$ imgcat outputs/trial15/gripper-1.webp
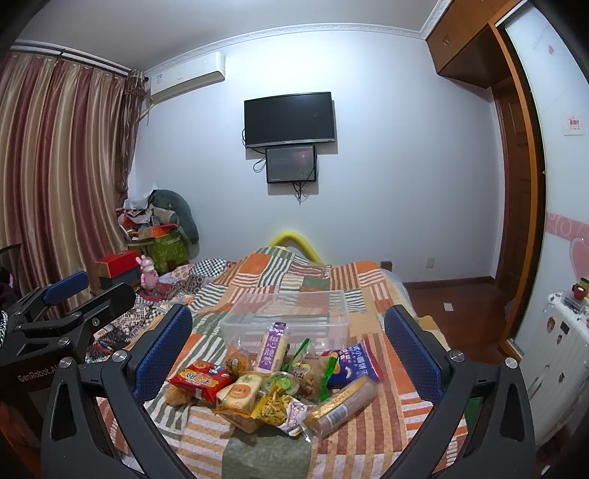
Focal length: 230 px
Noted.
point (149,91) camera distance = 1.74 m.
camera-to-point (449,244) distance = 1.68 m.
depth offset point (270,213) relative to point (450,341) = 0.79 m.
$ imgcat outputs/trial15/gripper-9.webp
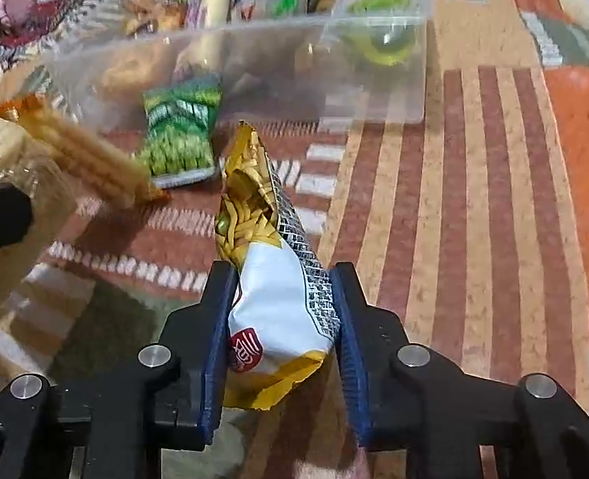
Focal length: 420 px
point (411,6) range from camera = 0.21 m.
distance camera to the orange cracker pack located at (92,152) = 0.17 m.
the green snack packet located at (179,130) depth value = 0.23 m.
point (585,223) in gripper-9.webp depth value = 0.17 m.
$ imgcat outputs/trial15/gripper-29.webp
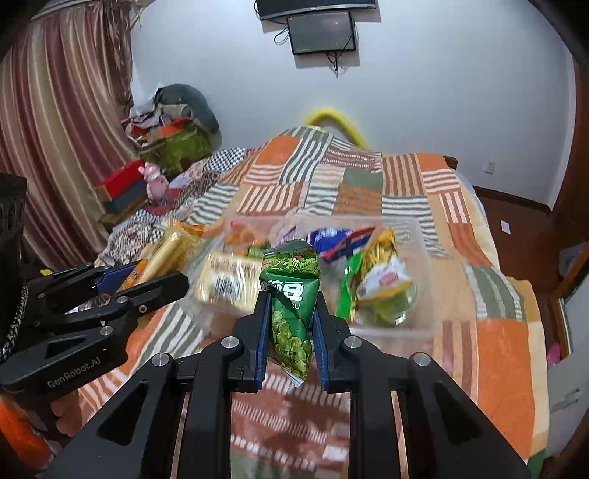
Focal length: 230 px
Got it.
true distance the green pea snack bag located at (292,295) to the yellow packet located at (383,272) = 0.12 m.
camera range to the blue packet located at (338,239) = 0.24 m.
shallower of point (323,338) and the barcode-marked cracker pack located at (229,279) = Point (323,338).
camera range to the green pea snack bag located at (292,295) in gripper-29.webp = 0.10 m.
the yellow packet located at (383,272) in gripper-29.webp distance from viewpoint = 0.19 m.
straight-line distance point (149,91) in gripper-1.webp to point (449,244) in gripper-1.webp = 3.43 m.
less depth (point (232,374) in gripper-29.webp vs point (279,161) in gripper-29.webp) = Point (232,374) in gripper-29.webp.
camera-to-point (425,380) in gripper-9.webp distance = 0.07 m.
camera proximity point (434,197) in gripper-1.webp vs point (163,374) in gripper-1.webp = Point (163,374) in gripper-1.webp.
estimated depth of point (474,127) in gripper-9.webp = 0.22 m.
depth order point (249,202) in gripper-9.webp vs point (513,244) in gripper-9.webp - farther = Point (513,244) in gripper-9.webp.
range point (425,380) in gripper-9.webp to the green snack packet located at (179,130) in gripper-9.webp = 0.20 m.
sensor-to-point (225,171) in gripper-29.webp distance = 1.02 m.
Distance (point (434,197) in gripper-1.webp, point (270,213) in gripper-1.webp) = 1.41 m.
